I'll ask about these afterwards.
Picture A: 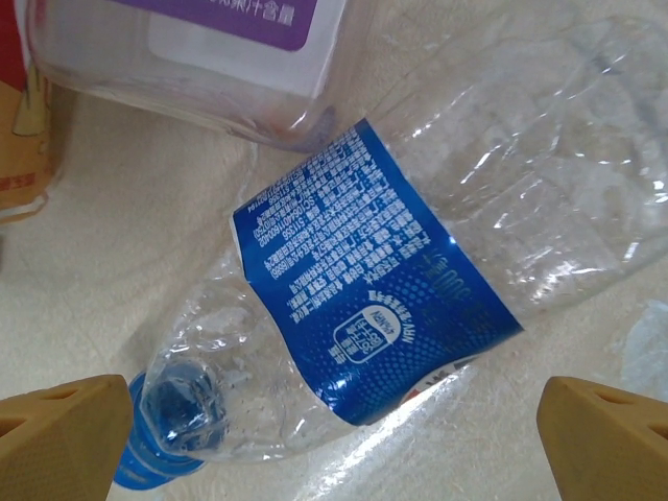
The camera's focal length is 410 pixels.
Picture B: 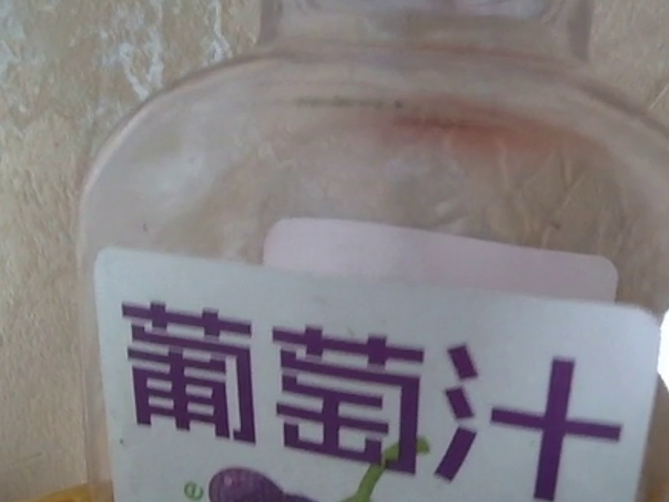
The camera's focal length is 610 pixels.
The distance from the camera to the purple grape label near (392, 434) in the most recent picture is 55 mm.
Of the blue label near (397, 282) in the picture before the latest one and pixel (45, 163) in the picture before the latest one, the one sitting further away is pixel (45, 163) in the picture before the latest one.
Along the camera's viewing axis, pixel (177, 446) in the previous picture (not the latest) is 100 mm out.
